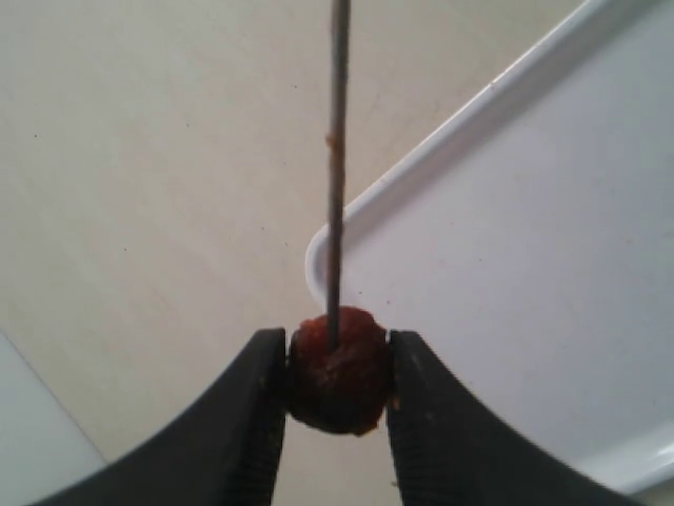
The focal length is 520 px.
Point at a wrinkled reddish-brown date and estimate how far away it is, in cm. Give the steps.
Pixel: (340, 389)
Edges: (340, 313), (340, 433)
Span in the image = 433 - 313 = 120 px
Real span ≈ 2.5 cm
Distance from the camera = focal length * real span / span in the image = 520 * 2.5 / 120 = 10.8 cm
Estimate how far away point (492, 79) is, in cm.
24.5
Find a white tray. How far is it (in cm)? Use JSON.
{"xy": [516, 239], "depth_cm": 25.5}
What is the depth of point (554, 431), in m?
0.27
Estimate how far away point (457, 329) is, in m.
0.28
